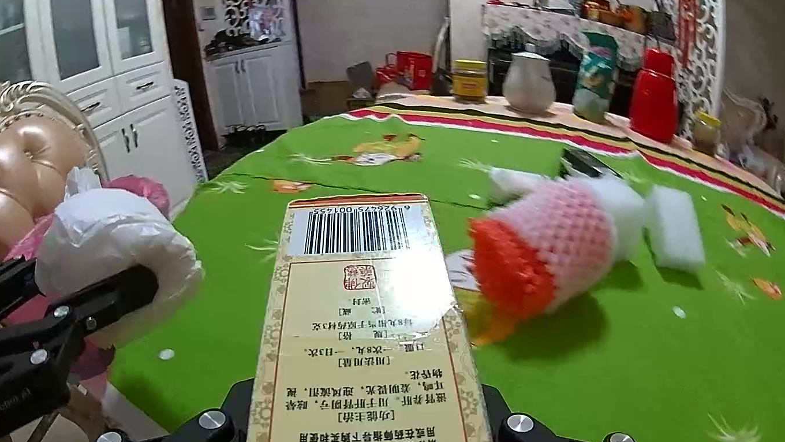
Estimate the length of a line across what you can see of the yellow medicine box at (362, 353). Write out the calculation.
Actual size ~ 5.0 cm
Endpoints: (257, 359), (470, 347)
Size in pixels = sqrt((470 - 257)**2 + (359 - 347)**2) = 213 px
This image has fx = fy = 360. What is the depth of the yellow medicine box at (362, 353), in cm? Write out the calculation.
Depth = focal length * actual size / size in pixels = 360 * 5.0 / 213 = 8.5 cm
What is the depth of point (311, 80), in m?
3.900
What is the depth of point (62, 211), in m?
0.114
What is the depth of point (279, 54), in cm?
277.9
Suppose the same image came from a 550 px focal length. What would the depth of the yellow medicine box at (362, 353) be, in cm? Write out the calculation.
Depth = focal length * actual size / size in pixels = 550 * 5.0 / 213 = 12.9 cm
